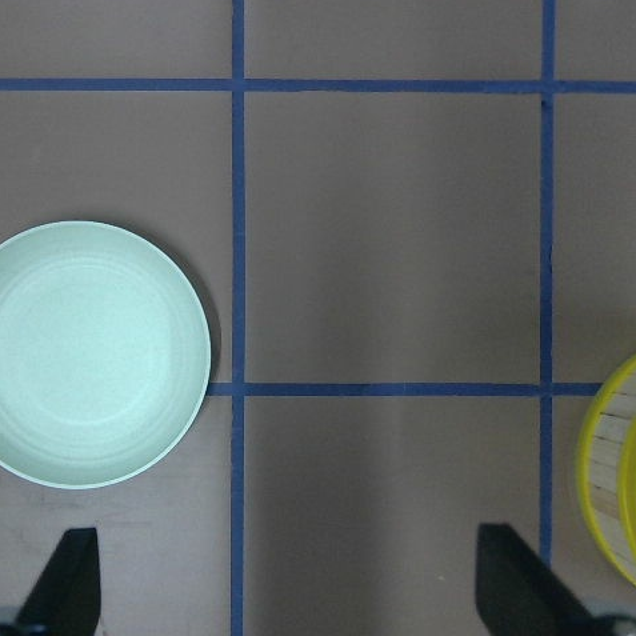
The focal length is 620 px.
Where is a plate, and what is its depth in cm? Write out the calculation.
Position in the image: (76, 356)
Opposite edges: (76, 222), (76, 488)
Span in pixels = 488 − 222 = 266 px
True span ≈ 20.1 cm
Distance = focal length × true span ÷ span in pixels = 620 × 20.1 ÷ 266 = 46.8 cm
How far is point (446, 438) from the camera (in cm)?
48.7
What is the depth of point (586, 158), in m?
0.49
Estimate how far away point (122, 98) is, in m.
0.49
